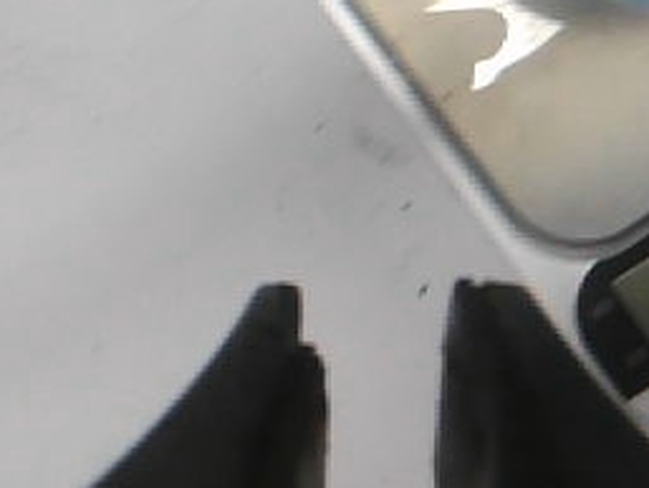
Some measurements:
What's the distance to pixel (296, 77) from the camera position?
approx. 31.8 centimetres
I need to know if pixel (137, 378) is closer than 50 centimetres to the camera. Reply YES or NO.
YES
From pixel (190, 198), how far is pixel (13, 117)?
approx. 5.1 centimetres
